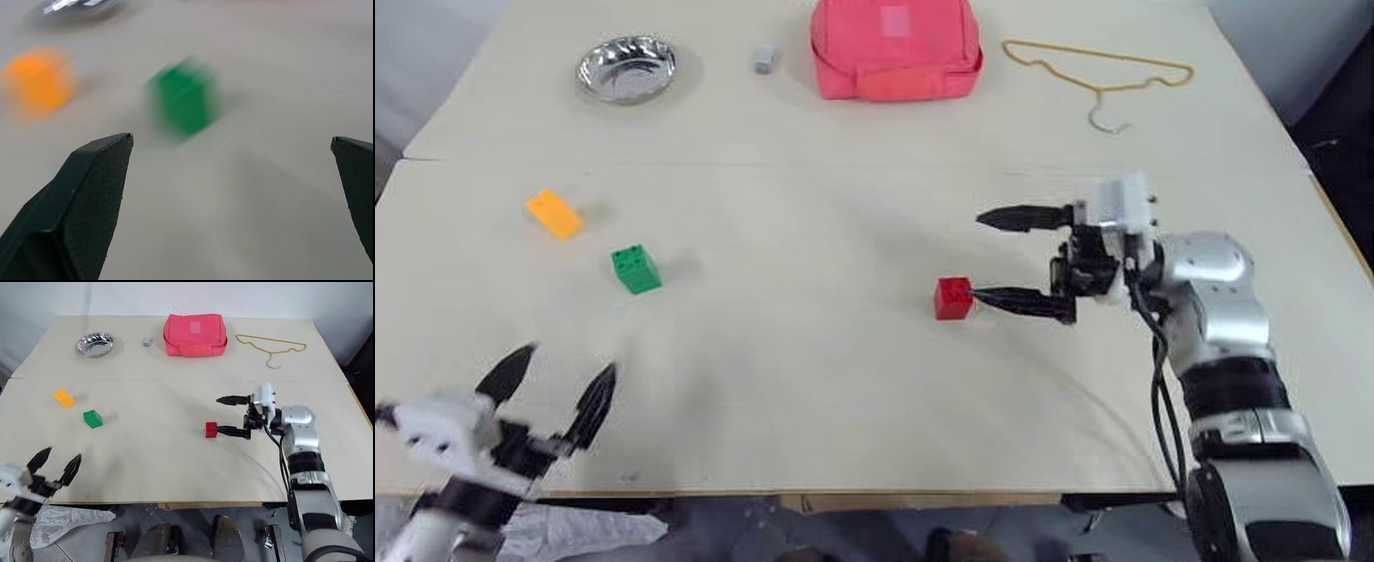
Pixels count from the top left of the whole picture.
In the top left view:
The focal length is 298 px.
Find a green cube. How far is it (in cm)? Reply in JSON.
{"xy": [184, 95], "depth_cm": 18.8}
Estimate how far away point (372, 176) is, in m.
0.08
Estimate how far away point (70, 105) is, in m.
0.23
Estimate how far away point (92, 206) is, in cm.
6.9
